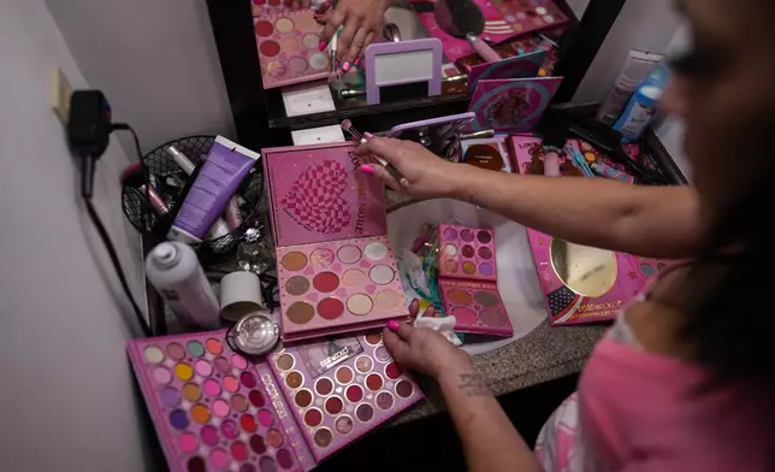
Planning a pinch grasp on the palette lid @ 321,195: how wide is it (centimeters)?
Approximately 14.1 centimeters.
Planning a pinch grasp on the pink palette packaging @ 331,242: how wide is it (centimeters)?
Approximately 14.7 centimeters.
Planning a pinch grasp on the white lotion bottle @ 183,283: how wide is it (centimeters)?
Approximately 5.4 centimeters.
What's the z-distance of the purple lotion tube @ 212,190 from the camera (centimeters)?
Approximately 96.2 centimeters.
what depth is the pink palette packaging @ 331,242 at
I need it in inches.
Approximately 39.5 inches.
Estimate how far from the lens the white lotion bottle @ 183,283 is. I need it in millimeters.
Approximately 814 millimeters.
